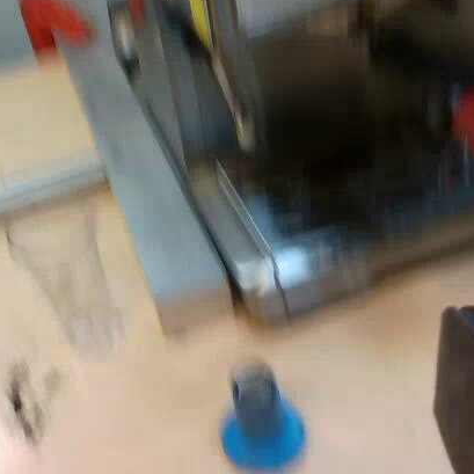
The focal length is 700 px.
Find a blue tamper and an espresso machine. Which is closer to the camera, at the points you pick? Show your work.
Blue tamper: at (263, 436), depth ≈ 39.2 cm
Espresso machine: at (326, 67), depth ≈ 51.1 cm
Depths: 39.2 < 51.1
Closer: blue tamper
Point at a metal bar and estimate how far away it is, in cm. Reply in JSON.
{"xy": [39, 184], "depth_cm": 61.3}
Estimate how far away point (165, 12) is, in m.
0.45
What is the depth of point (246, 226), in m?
0.49
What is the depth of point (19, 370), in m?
0.50
